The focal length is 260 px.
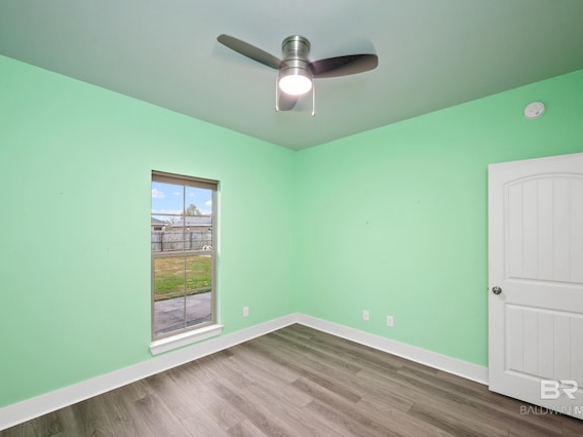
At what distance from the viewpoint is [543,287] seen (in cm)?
205

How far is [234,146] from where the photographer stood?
11.0 ft

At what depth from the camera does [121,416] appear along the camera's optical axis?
2029 millimetres

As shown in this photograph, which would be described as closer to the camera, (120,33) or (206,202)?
(120,33)

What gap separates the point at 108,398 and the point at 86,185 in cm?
185

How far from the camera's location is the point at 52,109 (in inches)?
85.4

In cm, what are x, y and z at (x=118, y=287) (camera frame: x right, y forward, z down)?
(-162, 246, 65)

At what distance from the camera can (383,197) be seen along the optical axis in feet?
10.3

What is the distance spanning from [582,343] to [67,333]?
4.07 meters

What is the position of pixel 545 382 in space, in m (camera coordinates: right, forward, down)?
(2.03, 2.00, 1.31)

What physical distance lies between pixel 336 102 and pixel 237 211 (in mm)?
1797

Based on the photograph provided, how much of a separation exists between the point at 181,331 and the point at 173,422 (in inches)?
41.7

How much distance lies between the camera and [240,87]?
2.31 metres

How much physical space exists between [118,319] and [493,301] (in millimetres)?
3445

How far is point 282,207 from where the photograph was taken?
4009 mm

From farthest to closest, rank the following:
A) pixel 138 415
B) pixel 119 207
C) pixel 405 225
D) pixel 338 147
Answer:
1. pixel 338 147
2. pixel 405 225
3. pixel 119 207
4. pixel 138 415

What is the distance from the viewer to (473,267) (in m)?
2.48

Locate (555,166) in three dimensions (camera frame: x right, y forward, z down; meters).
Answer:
(2.12, 2.00, -0.42)

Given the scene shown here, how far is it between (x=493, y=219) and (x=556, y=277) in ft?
2.04

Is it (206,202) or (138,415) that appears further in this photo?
(206,202)

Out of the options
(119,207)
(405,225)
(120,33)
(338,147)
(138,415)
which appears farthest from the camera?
(338,147)

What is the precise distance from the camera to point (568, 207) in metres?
1.97

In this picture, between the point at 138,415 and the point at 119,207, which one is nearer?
the point at 138,415
